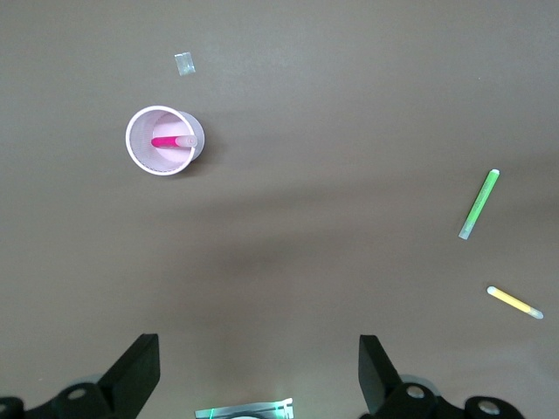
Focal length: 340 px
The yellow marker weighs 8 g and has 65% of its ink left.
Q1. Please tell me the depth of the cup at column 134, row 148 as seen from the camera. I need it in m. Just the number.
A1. 0.454

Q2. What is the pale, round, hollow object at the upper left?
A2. A cup

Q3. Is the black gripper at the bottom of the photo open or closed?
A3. The gripper is open.

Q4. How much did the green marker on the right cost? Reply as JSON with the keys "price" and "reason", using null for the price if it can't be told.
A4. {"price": null, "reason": "The photo doesn't show what the green marker cost."}

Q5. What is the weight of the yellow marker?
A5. The yellow marker weighs 8 g.

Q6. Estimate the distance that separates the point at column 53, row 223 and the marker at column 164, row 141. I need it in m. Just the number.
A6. 0.245

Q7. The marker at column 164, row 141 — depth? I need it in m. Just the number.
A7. 0.495

